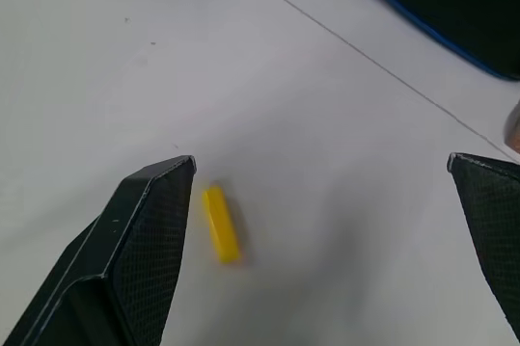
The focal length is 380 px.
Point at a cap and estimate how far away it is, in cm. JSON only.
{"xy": [219, 224], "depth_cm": 17.2}
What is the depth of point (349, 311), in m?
0.163
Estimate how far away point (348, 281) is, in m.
0.172
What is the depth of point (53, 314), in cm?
5.3
